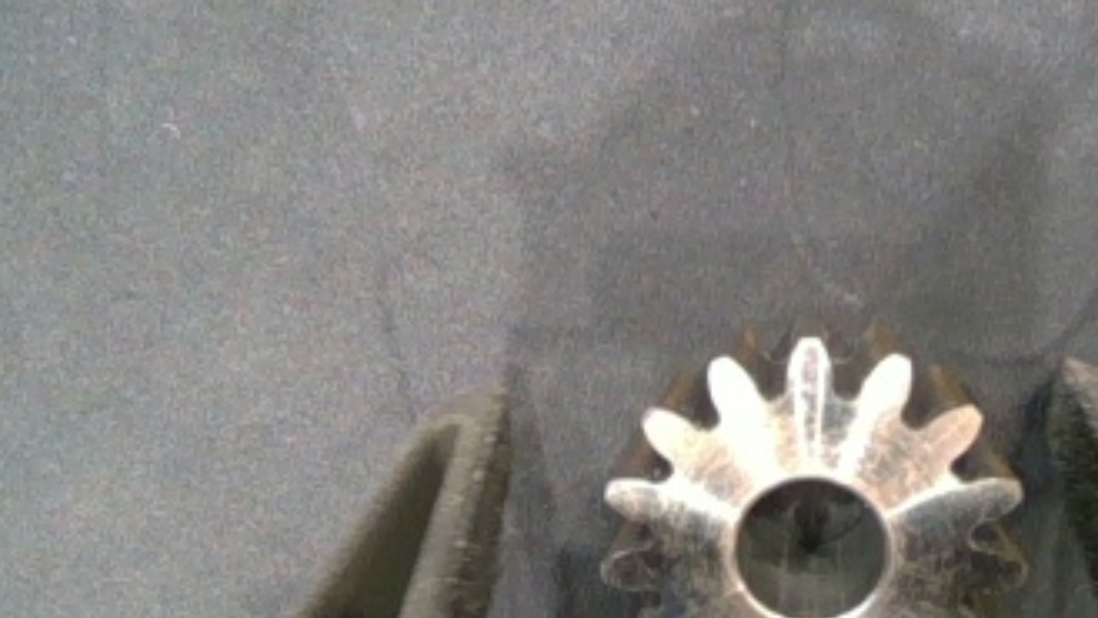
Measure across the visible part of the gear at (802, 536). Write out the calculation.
Actual size ≈ 3.9 cm
Opposite edges: (622, 536), (1002, 536)
Apparent size = 1002 − 622 = 380 px
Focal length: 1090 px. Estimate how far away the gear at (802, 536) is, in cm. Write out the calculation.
Depth = focal length × actual size / apparent size = 1090 × 3.9 / 380 = 11.2 cm
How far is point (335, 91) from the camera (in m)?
0.124
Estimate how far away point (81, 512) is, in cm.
14.2
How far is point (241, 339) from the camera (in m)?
0.133
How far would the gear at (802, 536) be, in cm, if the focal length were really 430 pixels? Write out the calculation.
Depth = focal length × actual size / apparent size = 430 × 3.9 / 380 = 4.4 cm
